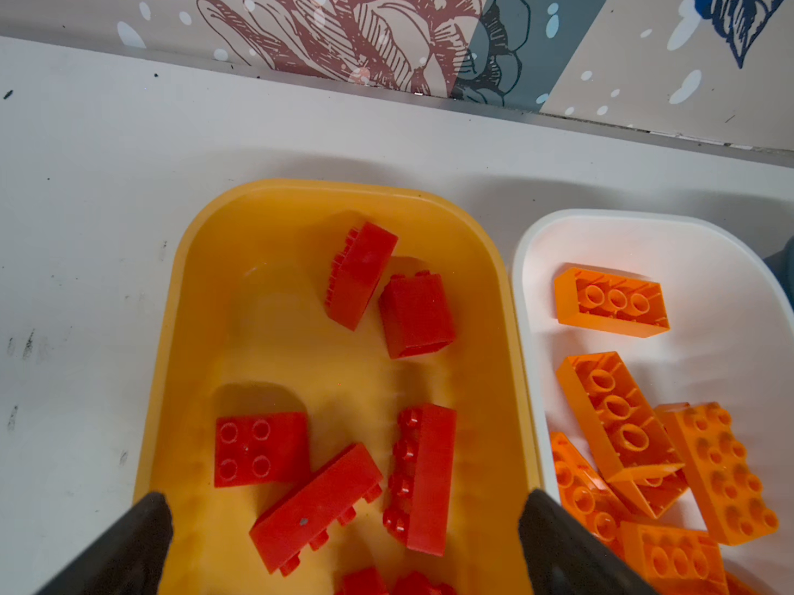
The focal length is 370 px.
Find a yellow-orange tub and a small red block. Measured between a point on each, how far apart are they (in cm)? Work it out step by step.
Yellow-orange tub: at (252, 354), depth ≈ 22.1 cm
Small red block: at (259, 445), depth ≈ 18.8 cm
Gap across the image ≈ 4.1 cm
Depth gap = 22.1 - 18.8 = 3.3 cm
Total distance = √(gap across the image² + depth gap²) = √(4.1² + 3.3²) = 5.3 cm
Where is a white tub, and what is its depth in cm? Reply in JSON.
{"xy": [731, 354], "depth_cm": 22.3}
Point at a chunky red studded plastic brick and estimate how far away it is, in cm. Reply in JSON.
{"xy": [292, 524], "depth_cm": 16.8}
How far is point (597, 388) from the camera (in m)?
0.21
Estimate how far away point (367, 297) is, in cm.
18.8
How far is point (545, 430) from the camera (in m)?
0.16
